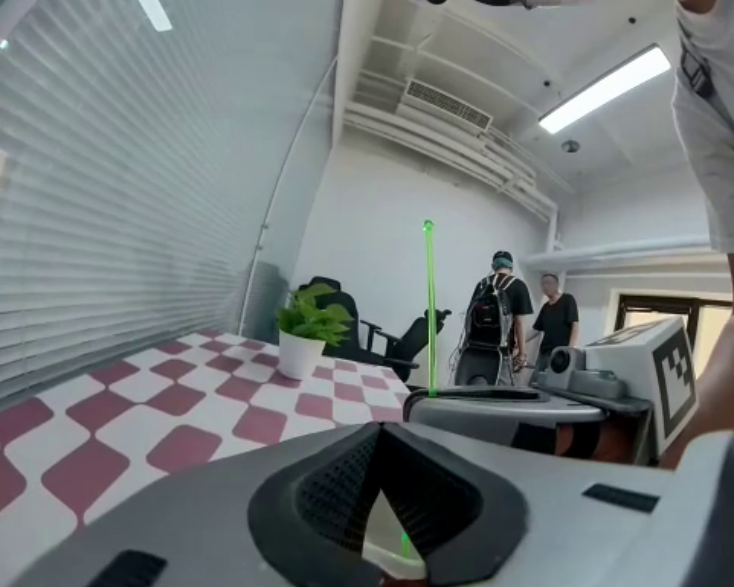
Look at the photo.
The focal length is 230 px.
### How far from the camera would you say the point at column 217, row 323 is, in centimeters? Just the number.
79.3

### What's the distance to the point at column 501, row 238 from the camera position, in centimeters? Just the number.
273.2

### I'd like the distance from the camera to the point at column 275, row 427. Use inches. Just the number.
11.0

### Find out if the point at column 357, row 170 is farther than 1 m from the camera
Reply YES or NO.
YES.

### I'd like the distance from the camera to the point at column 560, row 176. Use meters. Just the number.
2.354

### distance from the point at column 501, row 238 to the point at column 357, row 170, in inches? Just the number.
79.0

